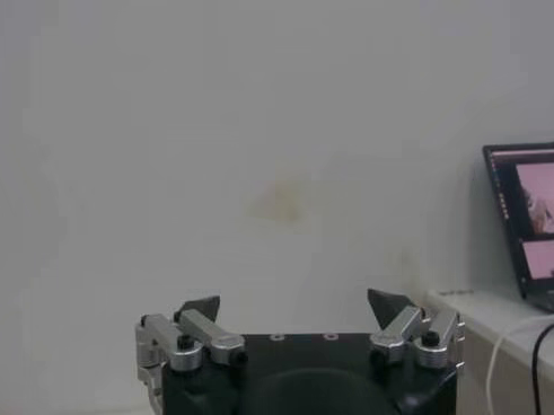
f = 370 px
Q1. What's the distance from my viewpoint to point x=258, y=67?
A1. approximately 58.1 cm

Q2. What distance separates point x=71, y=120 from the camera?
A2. approximately 55.7 cm

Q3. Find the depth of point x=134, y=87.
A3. approximately 56.4 cm

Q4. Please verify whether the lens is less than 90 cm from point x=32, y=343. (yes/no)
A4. yes

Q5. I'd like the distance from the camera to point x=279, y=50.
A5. approximately 58.3 cm

